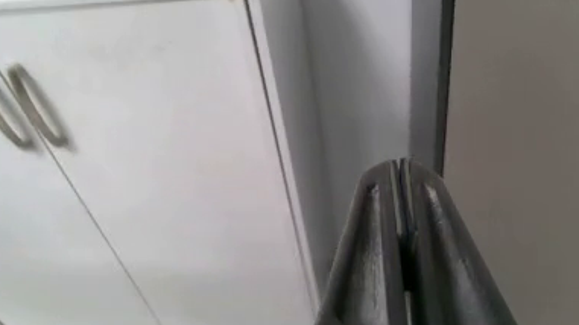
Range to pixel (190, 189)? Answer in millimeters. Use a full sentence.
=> The image puts pixel (190, 189) at a depth of 723 mm.
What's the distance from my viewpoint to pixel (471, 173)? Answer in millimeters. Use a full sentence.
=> The estimated depth of pixel (471, 173) from the camera is 674 mm.
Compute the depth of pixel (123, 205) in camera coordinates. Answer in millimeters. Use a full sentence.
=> The range from the camera to pixel (123, 205) is 762 mm.
